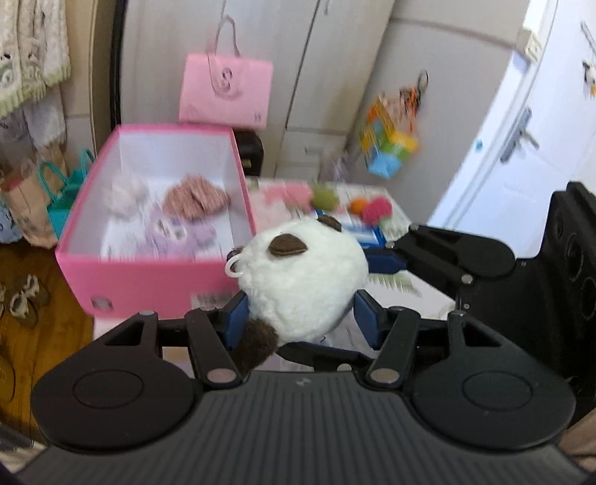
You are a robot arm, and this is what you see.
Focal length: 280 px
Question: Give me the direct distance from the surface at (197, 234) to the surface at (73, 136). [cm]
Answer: 108.1 cm.

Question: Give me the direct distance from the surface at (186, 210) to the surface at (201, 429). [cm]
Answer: 37.8 cm.

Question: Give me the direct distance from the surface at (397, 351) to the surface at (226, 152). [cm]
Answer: 44.3 cm.

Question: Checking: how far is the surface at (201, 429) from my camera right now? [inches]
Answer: 1.6 in.

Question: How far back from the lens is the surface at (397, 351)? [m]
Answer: 0.071 m.

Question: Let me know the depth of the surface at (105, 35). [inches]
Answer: 27.7 in.

